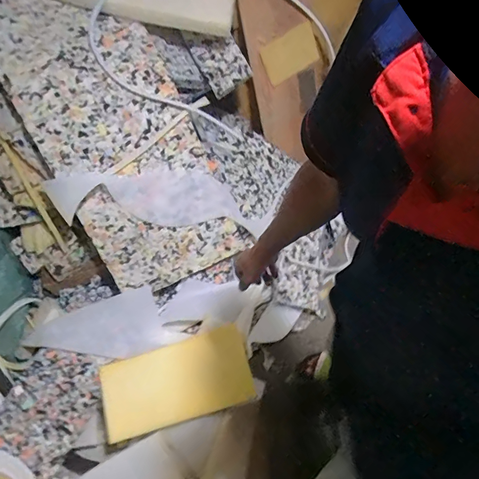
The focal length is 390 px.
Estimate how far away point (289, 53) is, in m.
1.42
